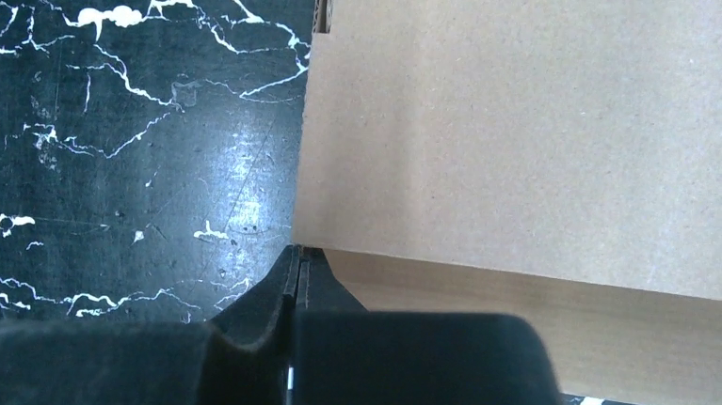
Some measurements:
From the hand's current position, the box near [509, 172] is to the right.
